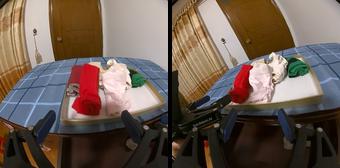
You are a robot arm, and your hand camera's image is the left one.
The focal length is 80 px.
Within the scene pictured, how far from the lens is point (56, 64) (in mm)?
545

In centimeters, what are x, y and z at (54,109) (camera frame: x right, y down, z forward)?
(-8.2, 6.9, 20.2)

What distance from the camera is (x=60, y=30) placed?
3.165 ft

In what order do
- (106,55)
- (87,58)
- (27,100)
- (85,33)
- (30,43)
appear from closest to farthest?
1. (27,100)
2. (87,58)
3. (30,43)
4. (85,33)
5. (106,55)

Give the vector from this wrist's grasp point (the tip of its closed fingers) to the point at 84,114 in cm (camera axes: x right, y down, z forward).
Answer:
(-0.6, 2.7, 3.9)

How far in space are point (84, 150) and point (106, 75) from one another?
26.9 centimetres

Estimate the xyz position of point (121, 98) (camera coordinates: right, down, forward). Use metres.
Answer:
(0.087, 0.034, 0.168)

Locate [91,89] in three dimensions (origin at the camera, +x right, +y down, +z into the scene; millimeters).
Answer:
(17, 13, 184)

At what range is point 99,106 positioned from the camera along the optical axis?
16.7 cm

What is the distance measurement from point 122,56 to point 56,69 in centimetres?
95.7

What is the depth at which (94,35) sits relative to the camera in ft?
3.84

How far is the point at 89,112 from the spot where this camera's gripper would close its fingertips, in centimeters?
4.1

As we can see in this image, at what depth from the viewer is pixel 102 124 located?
0.497ft

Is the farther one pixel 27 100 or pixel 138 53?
pixel 138 53

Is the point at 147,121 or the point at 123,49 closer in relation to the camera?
the point at 147,121

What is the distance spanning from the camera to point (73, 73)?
274 millimetres

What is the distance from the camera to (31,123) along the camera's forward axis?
159mm

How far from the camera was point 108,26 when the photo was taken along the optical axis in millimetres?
1034

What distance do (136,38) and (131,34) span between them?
0.10 m

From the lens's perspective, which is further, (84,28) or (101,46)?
(101,46)

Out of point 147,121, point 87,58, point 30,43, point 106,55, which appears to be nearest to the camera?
point 147,121

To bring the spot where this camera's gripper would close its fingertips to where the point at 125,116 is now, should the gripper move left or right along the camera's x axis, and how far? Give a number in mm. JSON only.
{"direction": "right", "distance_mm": 45}

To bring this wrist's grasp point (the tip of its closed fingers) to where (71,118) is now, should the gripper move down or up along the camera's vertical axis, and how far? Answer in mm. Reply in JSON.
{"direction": "down", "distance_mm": 39}

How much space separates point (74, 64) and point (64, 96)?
319 mm

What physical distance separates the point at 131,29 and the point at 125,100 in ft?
3.24

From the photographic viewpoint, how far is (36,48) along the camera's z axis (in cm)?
96.4

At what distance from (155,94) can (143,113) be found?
0.11 metres
